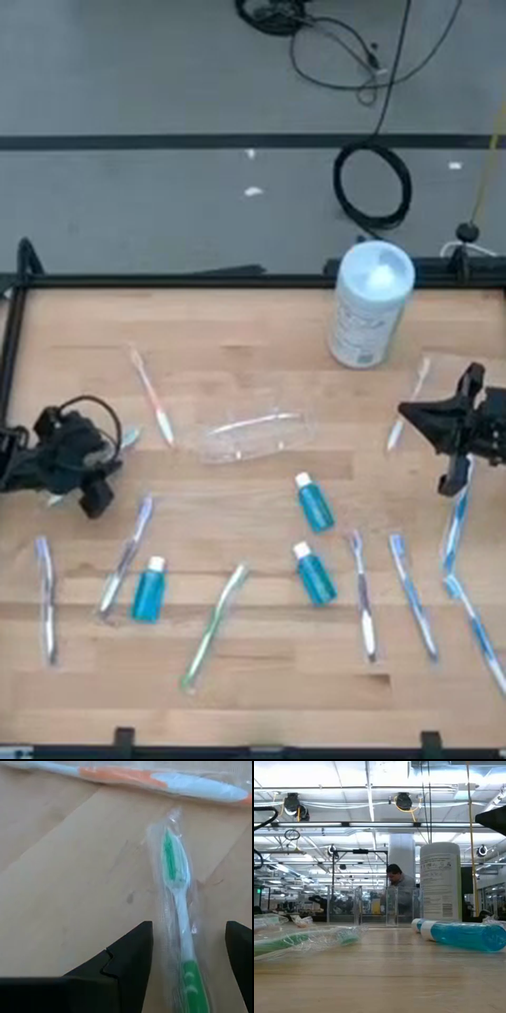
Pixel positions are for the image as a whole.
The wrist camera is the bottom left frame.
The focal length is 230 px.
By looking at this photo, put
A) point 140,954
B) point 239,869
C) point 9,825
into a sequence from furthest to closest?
1. point 9,825
2. point 239,869
3. point 140,954

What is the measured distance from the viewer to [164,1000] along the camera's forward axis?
0.292 ft

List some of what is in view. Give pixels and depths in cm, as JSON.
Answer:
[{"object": "wooden table", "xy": [26, 901], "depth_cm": 11.7}, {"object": "green toothbrush", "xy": [176, 876], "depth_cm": 10.6}, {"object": "orange-and-white wrapped toothbrush", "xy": [165, 781], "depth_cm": 12.8}]

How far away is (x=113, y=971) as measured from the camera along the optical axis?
0.062 m

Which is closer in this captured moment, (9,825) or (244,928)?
(244,928)

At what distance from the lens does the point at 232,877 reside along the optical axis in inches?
4.07

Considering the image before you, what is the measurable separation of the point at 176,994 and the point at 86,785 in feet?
0.405

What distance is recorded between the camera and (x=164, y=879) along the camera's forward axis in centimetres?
10.9

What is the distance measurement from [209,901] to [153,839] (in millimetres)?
43

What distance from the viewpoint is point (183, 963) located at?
0.091 meters

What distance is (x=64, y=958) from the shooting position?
104 mm

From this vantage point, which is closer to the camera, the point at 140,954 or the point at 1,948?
the point at 140,954

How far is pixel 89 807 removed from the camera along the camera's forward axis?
0.130 meters

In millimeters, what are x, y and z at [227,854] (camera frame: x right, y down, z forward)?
(51, -16, 108)

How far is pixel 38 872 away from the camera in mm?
122

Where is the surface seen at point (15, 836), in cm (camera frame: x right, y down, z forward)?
(-5.7, -2.6, 13.2)

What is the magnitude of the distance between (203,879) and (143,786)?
6.6cm

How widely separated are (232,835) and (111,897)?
70 mm
